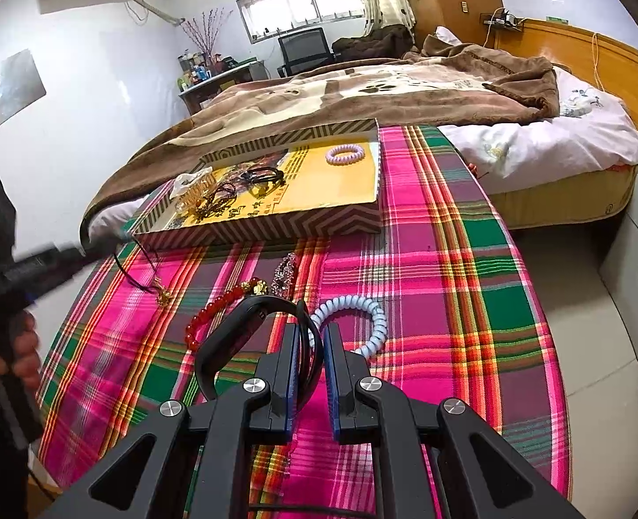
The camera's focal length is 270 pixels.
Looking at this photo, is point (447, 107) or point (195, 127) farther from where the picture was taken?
point (195, 127)
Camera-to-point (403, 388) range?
146mm
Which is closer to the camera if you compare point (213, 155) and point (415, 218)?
point (415, 218)
